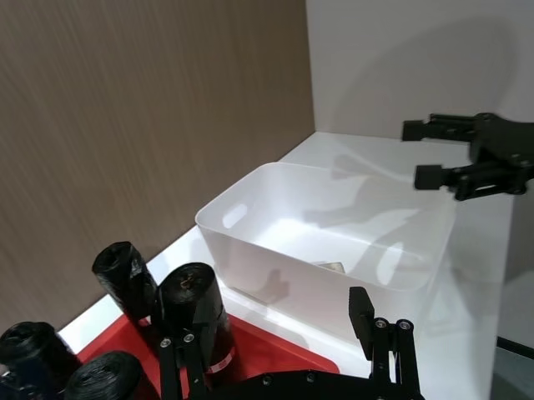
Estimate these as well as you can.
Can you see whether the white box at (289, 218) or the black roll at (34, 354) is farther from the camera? The white box
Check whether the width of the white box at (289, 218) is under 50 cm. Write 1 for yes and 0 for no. 1
